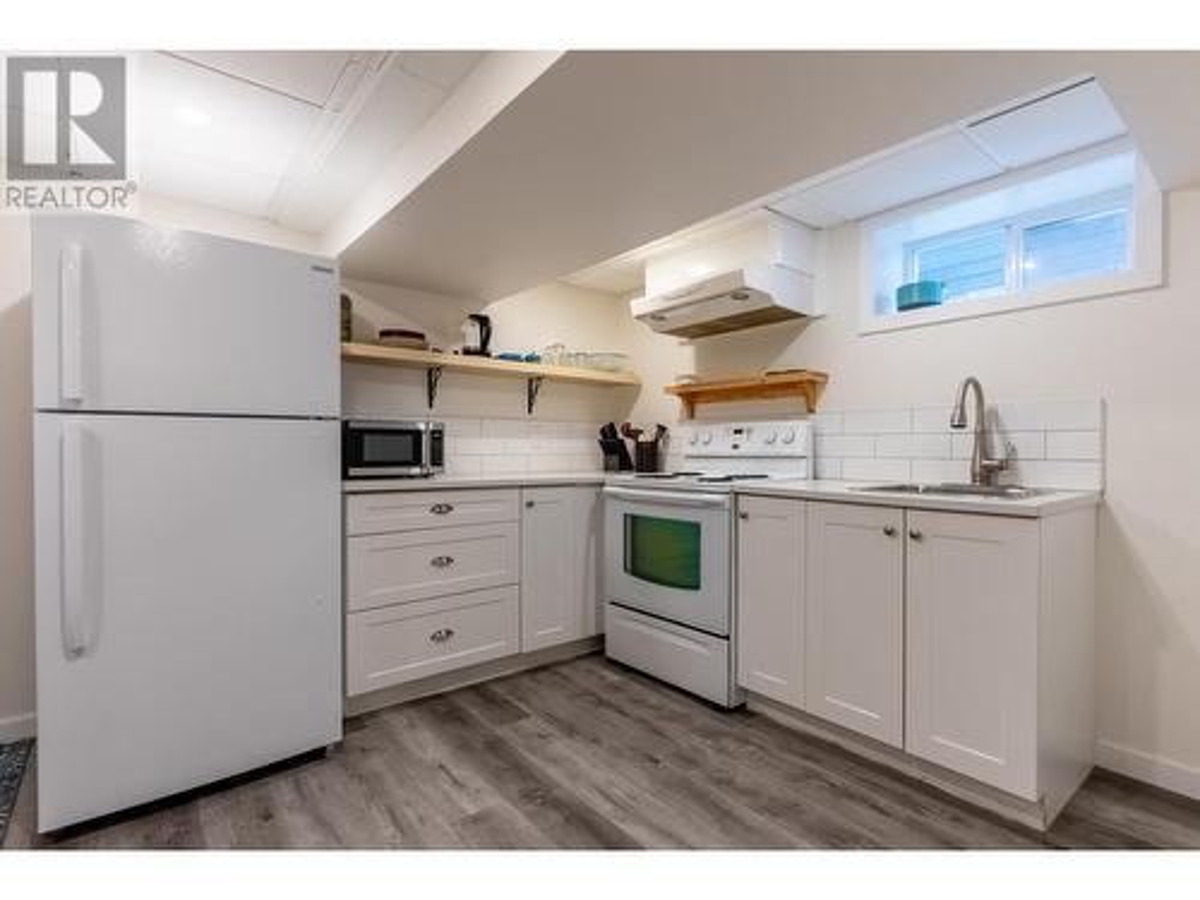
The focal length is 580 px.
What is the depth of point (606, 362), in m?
3.543
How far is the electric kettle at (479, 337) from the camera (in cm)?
309.6
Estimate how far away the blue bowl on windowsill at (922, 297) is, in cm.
242.0
